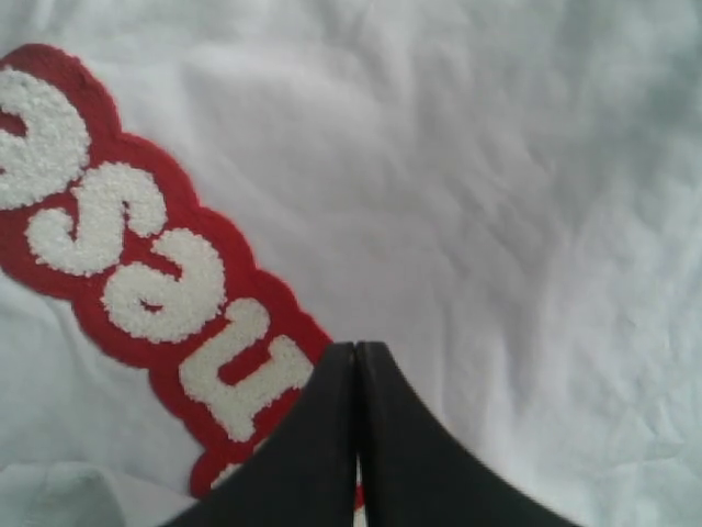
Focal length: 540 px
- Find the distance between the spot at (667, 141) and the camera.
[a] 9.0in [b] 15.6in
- a
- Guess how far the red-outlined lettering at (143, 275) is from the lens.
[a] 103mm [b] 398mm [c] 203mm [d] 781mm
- c
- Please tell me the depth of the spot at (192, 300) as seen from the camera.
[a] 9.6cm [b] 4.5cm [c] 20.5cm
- c
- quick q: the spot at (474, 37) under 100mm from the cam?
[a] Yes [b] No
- b
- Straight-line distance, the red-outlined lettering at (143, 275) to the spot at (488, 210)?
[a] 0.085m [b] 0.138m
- b
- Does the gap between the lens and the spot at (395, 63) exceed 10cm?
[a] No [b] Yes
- b
